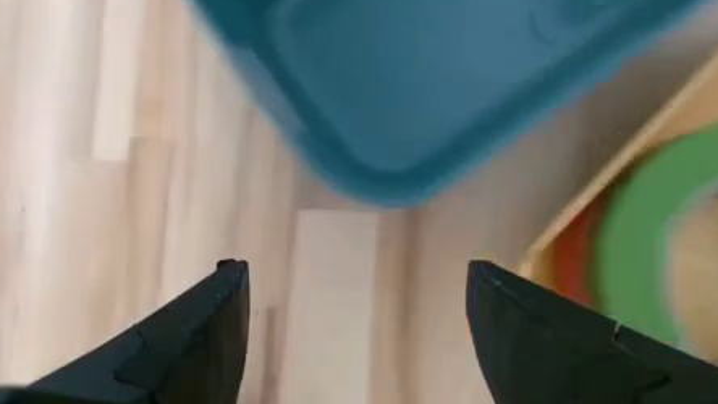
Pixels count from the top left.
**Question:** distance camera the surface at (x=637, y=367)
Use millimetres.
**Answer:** Maybe 66 millimetres.

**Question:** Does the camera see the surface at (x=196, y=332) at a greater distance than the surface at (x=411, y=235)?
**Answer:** No

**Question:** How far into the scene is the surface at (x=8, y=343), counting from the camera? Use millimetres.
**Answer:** It's roughly 280 millimetres from the lens.

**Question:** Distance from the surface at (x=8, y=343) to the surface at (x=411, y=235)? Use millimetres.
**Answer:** About 234 millimetres, straight-line.

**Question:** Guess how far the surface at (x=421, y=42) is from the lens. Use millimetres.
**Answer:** It's roughly 262 millimetres from the lens.

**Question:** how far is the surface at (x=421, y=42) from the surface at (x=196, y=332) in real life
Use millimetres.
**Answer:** I'd say 220 millimetres.

